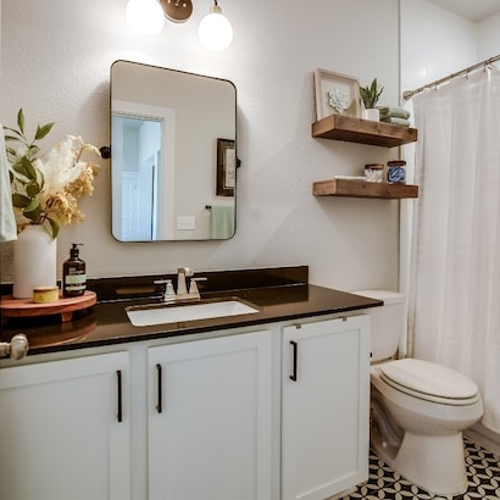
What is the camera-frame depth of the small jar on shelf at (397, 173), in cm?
203.7
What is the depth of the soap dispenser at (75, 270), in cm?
124.0
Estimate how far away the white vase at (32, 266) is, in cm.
118.3
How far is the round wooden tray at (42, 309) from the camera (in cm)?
112.2
